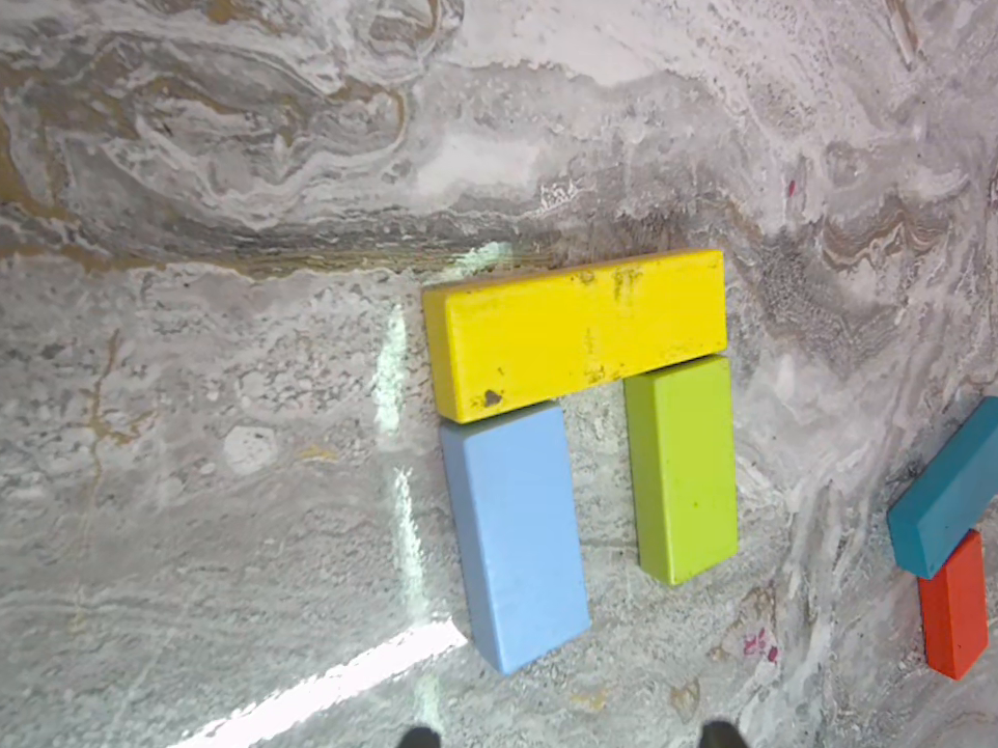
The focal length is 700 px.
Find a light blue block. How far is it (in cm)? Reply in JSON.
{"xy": [507, 460], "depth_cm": 17.1}
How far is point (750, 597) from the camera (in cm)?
25.3
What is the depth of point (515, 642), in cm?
17.8
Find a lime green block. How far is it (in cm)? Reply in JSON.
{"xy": [680, 399], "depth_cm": 20.2}
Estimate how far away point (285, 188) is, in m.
0.149
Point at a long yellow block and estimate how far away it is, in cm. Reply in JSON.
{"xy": [528, 338], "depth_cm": 17.1}
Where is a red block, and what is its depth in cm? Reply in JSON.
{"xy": [957, 589], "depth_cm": 31.0}
